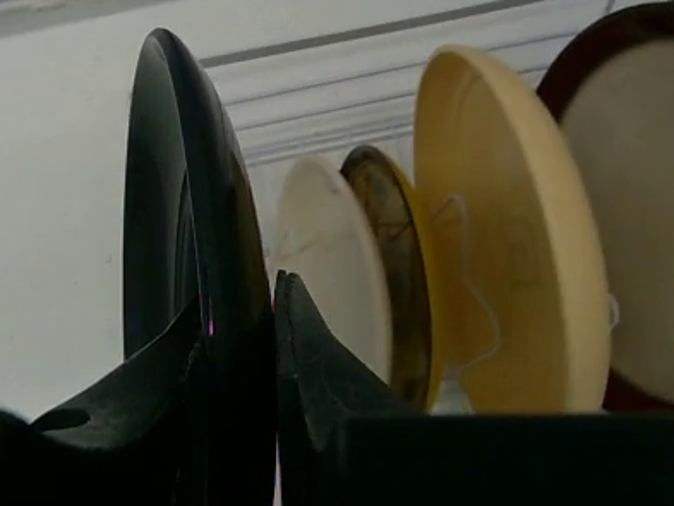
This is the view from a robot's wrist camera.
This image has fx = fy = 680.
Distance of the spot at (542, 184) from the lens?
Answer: Looks like 23.4 cm.
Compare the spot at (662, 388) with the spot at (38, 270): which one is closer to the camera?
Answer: The spot at (662, 388) is the nearer one.
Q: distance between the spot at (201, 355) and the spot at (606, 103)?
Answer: roughly 31.6 cm
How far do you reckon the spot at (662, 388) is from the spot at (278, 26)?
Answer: Straight line: 34.3 cm.
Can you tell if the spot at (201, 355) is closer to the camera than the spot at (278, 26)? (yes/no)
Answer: yes
